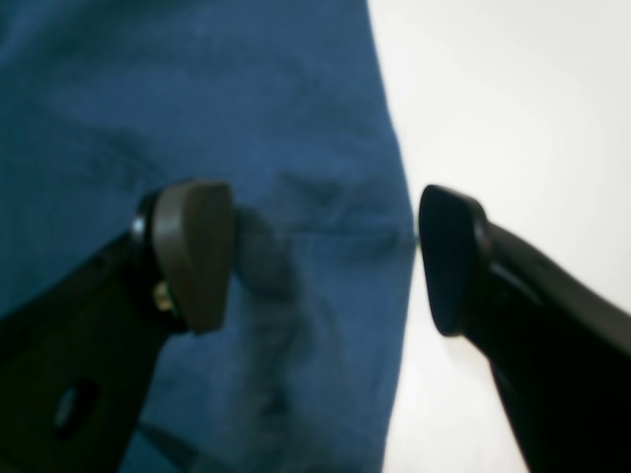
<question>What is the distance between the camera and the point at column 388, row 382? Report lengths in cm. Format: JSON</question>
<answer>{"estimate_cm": 14.3}</answer>
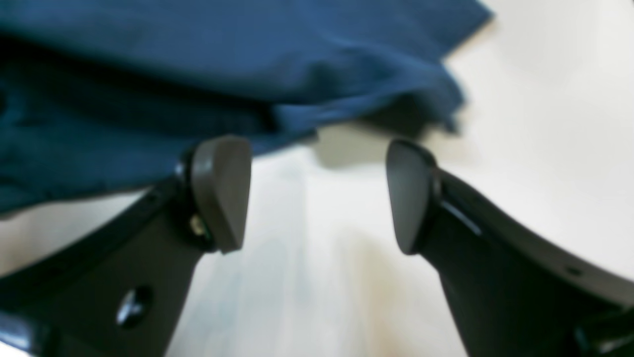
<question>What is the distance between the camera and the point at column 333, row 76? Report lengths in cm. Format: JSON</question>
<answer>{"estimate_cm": 15.8}</answer>
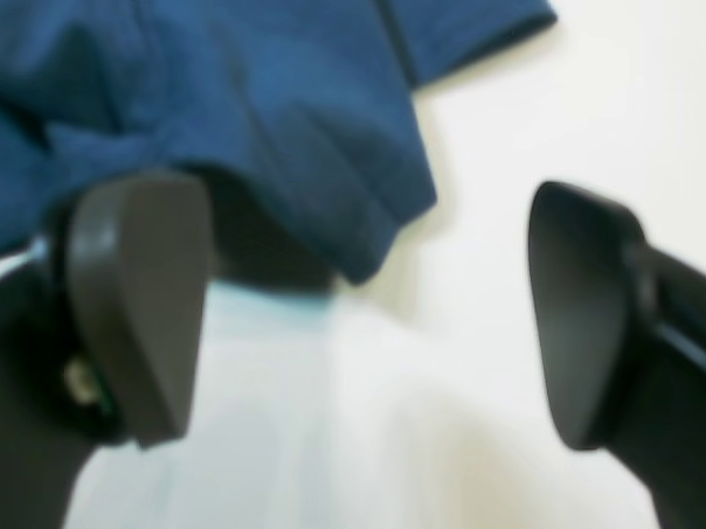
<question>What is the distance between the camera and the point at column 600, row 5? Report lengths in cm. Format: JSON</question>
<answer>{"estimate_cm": 18.6}</answer>
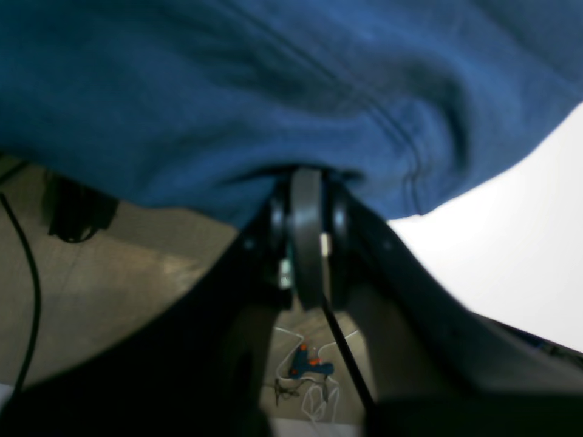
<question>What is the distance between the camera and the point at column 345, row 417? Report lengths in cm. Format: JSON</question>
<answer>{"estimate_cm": 150.4}</answer>
